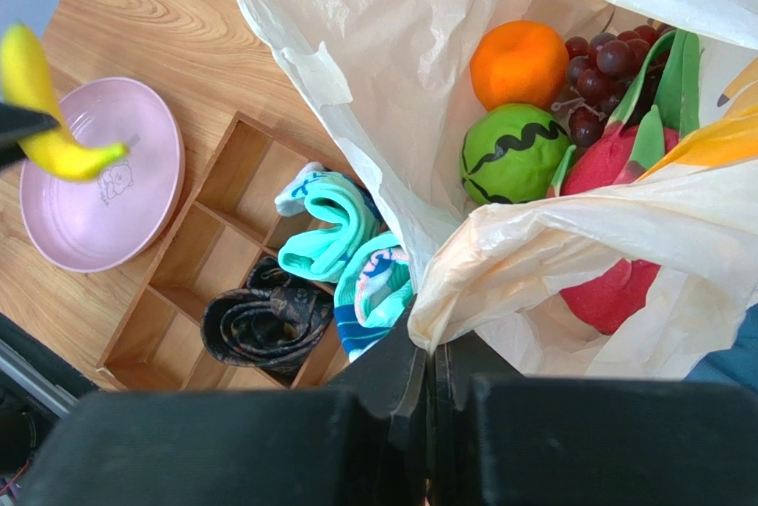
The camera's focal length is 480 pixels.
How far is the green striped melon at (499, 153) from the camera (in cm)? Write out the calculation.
True size ≈ 7.1 cm
Endpoints: (460, 155), (565, 151)
Size in pixels = sqrt((565 - 460)^2 + (155 - 151)^2) = 105 px
Distance from the camera = focal length * true size / size in pixels = 480 * 7.1 / 105 = 32.5 cm
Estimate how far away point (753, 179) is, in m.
0.118
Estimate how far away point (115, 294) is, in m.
0.477
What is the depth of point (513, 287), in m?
0.118
